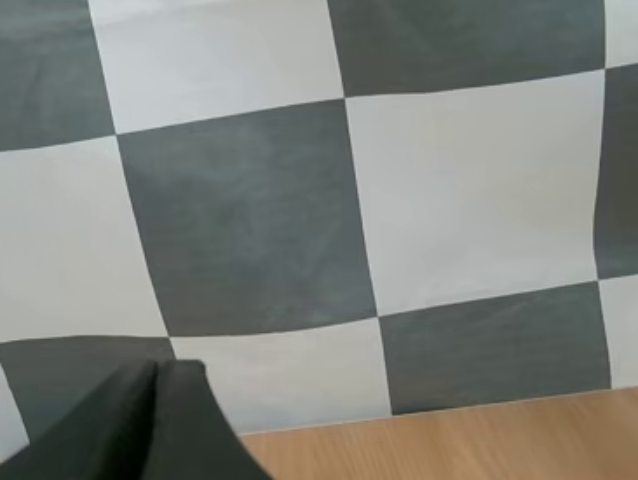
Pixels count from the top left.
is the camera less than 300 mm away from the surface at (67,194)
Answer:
no
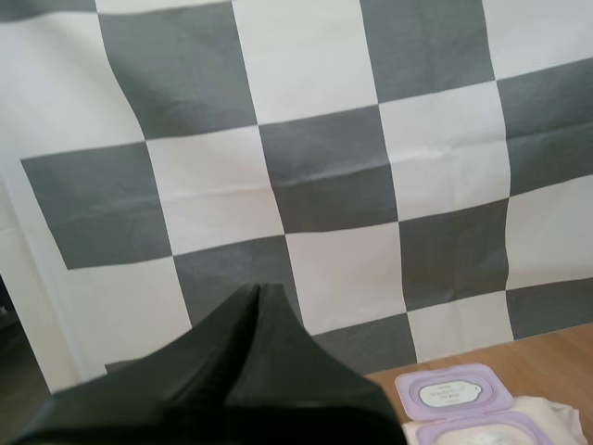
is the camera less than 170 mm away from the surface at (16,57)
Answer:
no
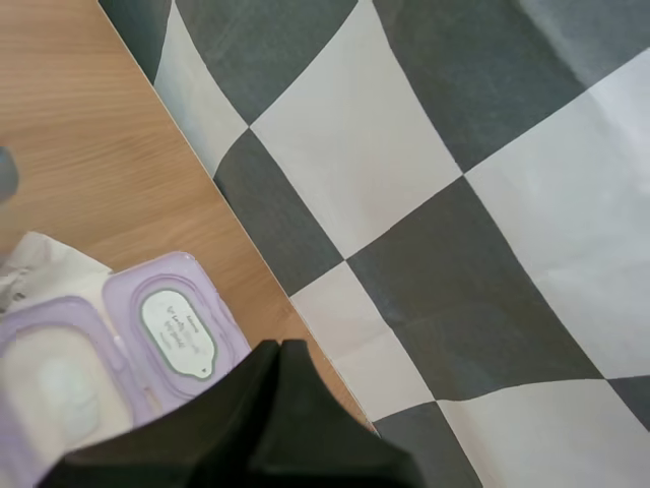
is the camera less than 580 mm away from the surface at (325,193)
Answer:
yes
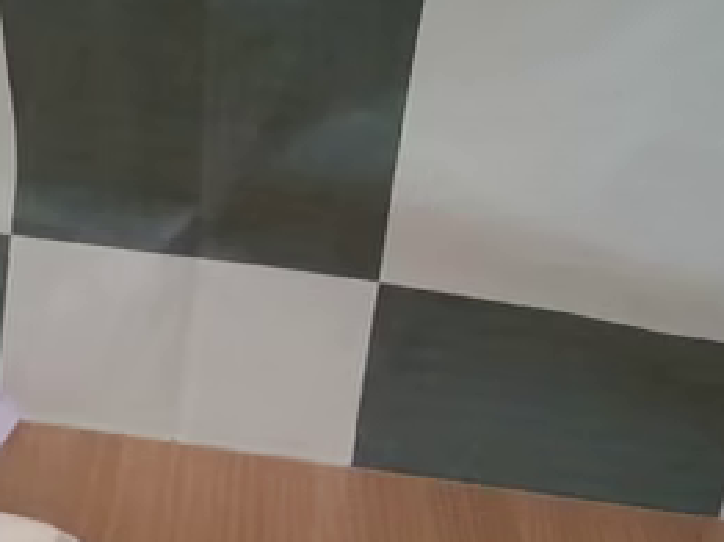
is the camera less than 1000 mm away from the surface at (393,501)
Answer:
yes
